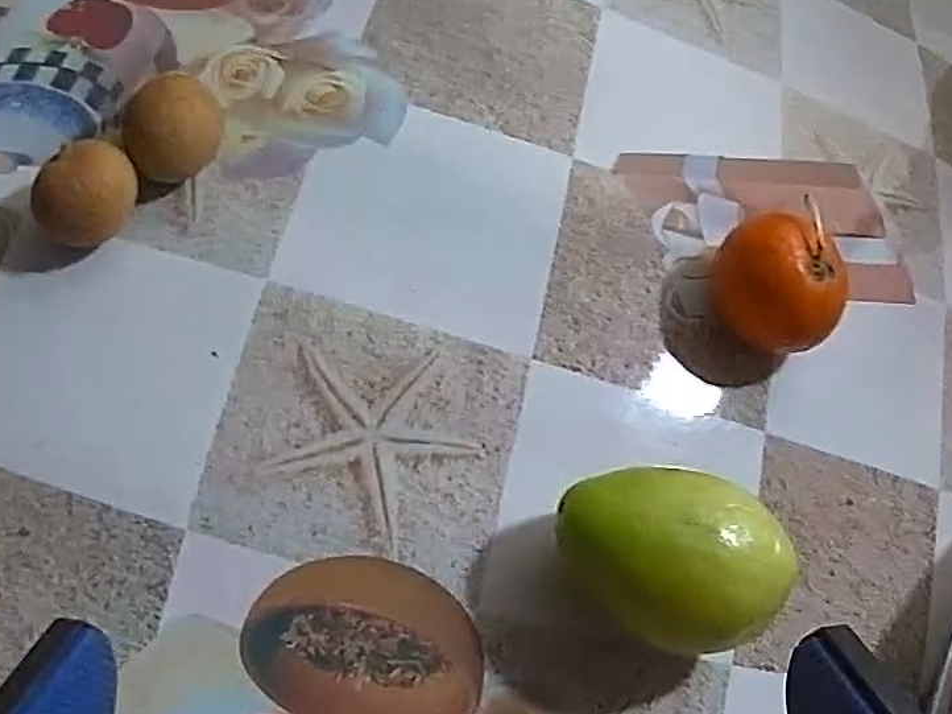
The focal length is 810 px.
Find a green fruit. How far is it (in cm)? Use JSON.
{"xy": [690, 557], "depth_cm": 15.5}
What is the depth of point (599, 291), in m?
0.208
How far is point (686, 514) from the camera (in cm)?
15.7
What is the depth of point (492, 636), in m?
0.177
